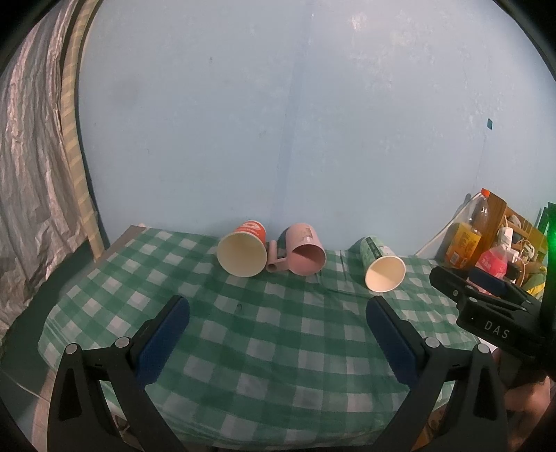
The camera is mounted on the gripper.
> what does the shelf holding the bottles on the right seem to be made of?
it looks like it's made of wood.
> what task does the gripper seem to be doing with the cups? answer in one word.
grasping
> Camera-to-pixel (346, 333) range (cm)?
29.8 centimeters
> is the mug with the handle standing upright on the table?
no, it's lying on its side.
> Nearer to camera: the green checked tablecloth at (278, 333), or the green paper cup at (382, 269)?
The green checked tablecloth
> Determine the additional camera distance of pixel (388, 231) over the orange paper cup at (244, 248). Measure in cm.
13.1 centimeters
